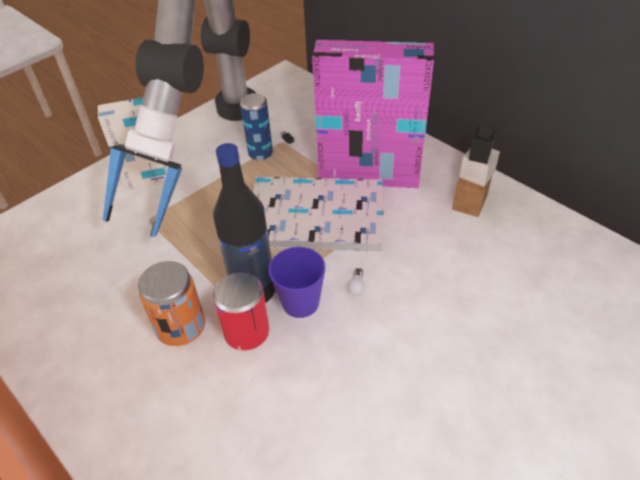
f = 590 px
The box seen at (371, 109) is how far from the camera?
41.1 inches.
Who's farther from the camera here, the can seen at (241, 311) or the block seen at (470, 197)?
The block.
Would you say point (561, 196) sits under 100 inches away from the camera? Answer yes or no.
Yes.
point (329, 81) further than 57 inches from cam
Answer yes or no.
No.
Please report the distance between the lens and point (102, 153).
89.0 inches.
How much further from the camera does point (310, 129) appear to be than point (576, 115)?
8.5 inches.
